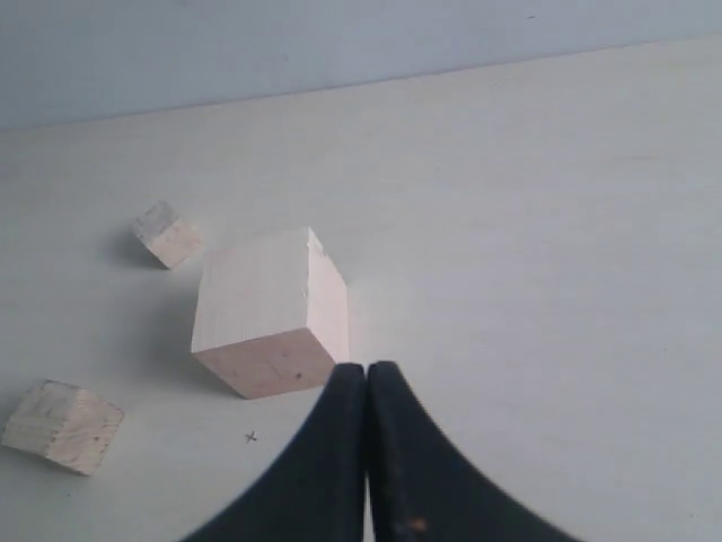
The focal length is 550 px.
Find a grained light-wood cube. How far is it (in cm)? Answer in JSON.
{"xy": [272, 315], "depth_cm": 34.1}
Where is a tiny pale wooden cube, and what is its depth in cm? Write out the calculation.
Position in the image: (161, 230)
Opposite edges: (145, 213), (188, 256)
Apparent size = √((188 - 145)² + (256 - 213)²) = 61 px
Real size ≈ 5.5 cm
Depth = focal length · real size / apparent size = 550 · 5.5 / 61 = 49.6 cm
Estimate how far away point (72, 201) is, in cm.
63.6
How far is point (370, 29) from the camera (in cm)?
55.4
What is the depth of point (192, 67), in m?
0.64
